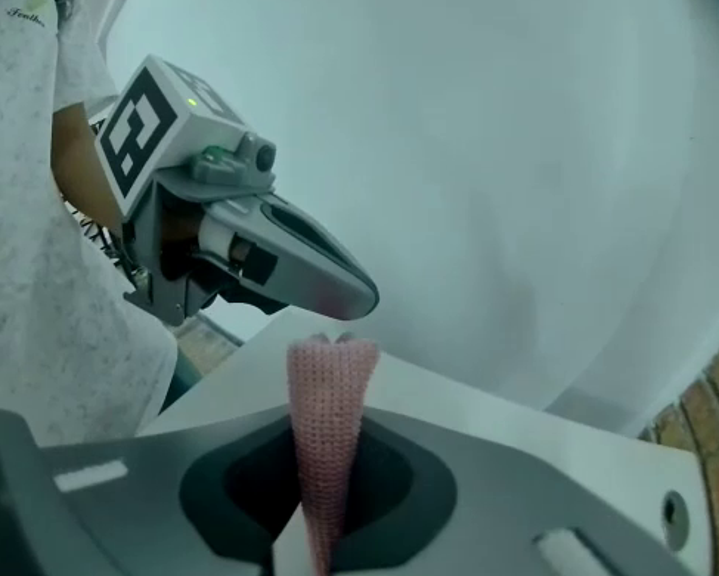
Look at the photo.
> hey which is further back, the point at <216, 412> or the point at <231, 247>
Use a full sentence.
Of the two, the point at <216, 412> and the point at <231, 247>, the farther is the point at <216, 412>.
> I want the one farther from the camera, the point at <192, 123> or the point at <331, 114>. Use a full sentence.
Between the point at <331, 114> and the point at <192, 123>, the one that lies farther from the camera is the point at <331, 114>.
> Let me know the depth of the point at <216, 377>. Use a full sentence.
By my estimate, the point at <216, 377> is 0.176 meters from the camera.
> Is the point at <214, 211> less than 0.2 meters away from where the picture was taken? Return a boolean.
true
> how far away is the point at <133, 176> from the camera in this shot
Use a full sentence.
From the lens, the point at <133, 176> is about 0.066 meters away.
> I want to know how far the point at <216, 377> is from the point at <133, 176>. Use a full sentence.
The estimated distance from the point at <133, 176> to the point at <216, 377> is 0.181 meters.
